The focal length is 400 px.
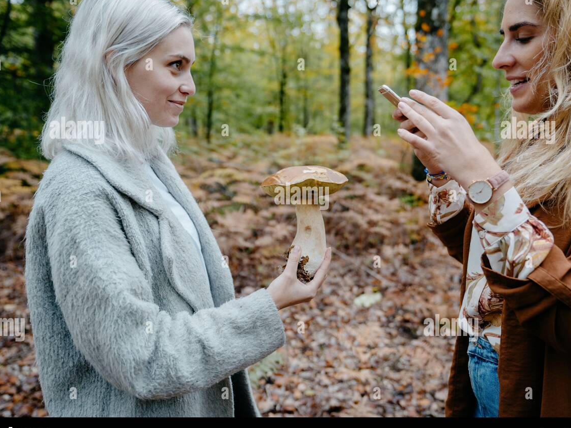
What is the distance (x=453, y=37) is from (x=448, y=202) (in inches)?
535

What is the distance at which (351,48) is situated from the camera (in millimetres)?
16789

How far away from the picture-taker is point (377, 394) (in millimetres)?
3147

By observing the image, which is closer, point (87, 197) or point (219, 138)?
point (87, 197)

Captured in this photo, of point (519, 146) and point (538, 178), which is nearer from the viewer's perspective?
point (538, 178)

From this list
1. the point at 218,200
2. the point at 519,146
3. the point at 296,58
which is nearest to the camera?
the point at 519,146

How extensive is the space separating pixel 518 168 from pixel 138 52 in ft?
5.44

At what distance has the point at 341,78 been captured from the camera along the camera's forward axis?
11.0 meters

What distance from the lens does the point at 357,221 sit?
611cm

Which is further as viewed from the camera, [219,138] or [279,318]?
[219,138]

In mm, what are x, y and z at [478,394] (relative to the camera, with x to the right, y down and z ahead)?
(891, 832, 1782)

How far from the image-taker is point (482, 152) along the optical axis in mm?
1374

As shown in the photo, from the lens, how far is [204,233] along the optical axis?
1.93 meters

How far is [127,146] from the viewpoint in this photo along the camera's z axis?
1.63 metres

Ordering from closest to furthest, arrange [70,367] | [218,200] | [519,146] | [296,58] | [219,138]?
[70,367]
[519,146]
[218,200]
[219,138]
[296,58]

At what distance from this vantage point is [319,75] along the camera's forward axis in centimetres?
1932

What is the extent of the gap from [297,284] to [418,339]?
3.54 m

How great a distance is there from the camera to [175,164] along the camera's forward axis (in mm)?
7711

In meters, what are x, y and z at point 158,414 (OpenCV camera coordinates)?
(-0.48, 0.77, 1.53)

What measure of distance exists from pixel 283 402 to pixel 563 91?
11.4 ft

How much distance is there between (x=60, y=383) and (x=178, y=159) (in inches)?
266

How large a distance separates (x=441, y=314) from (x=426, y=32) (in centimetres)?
504

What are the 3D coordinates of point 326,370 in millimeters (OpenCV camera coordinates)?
(439, 1679, 4210)
